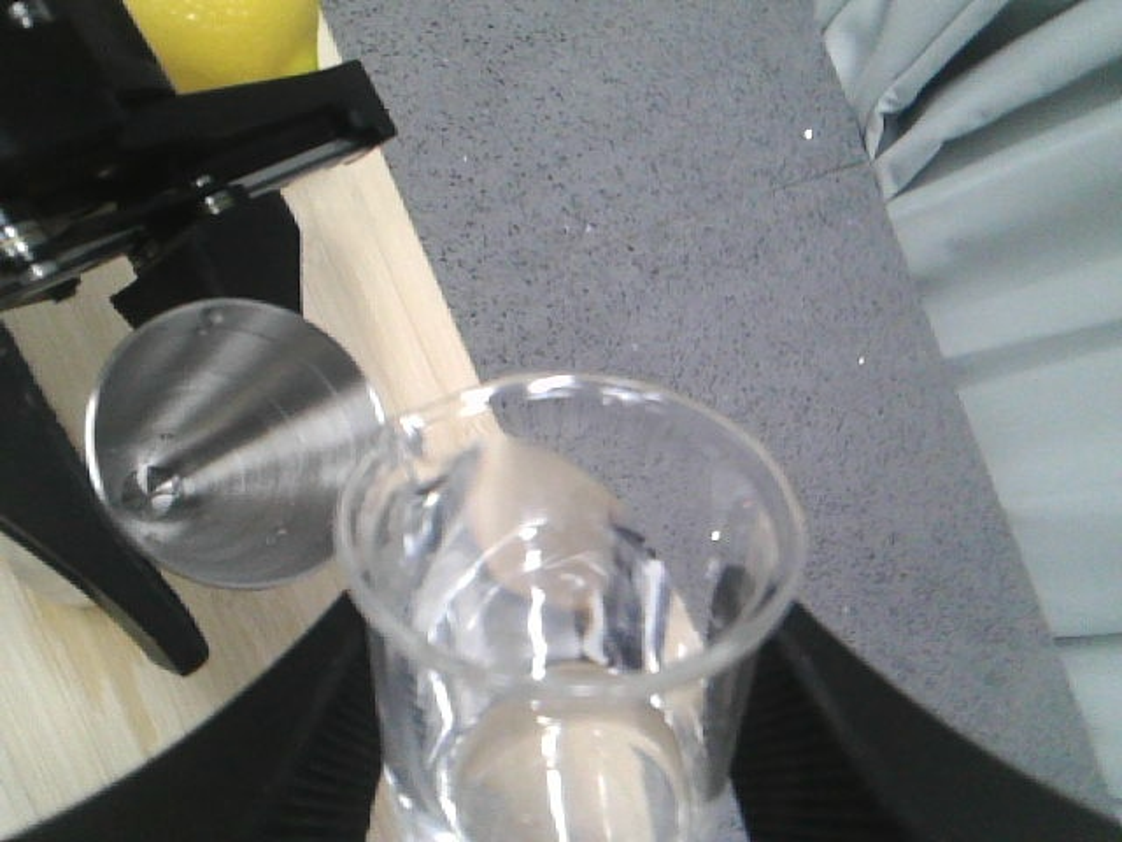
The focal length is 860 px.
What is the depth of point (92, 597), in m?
0.150
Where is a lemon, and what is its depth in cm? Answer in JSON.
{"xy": [207, 42], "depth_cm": 23.2}
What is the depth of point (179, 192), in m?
0.159
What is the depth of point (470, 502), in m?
0.122
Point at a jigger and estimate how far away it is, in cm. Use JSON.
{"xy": [232, 420], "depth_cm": 14.9}
